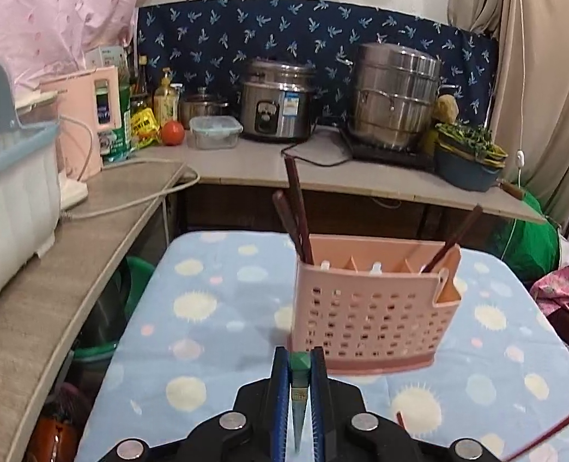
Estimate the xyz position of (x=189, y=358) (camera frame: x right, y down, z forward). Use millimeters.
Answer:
(-114, 149, 366)

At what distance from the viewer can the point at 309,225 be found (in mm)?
954

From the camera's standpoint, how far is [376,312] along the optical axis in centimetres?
31.7

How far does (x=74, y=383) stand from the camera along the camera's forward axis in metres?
0.518

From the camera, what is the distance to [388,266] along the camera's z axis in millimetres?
366

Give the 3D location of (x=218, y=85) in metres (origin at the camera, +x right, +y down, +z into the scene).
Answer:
(-0.264, -0.587, 1.242)

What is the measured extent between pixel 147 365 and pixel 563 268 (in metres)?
1.344

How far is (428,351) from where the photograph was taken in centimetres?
36.2

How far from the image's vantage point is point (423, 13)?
3.736ft

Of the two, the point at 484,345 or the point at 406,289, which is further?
the point at 484,345

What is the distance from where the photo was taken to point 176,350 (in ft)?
1.232

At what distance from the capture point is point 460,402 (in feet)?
1.044

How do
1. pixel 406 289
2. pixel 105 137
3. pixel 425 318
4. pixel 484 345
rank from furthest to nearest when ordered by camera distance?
pixel 105 137 > pixel 484 345 > pixel 425 318 > pixel 406 289

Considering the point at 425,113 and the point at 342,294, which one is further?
the point at 425,113

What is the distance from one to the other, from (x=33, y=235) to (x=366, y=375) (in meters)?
0.469

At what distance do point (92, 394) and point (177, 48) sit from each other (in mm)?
1213

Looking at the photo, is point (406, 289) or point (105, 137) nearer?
point (406, 289)

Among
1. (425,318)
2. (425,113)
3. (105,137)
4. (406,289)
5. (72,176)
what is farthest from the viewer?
(425,113)

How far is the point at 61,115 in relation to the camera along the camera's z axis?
551mm

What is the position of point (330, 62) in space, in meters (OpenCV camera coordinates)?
(0.167, -0.655, 1.174)

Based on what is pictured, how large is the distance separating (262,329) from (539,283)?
1.043 meters

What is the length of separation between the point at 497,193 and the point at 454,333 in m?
0.759

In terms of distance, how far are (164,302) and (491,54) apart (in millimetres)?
1465
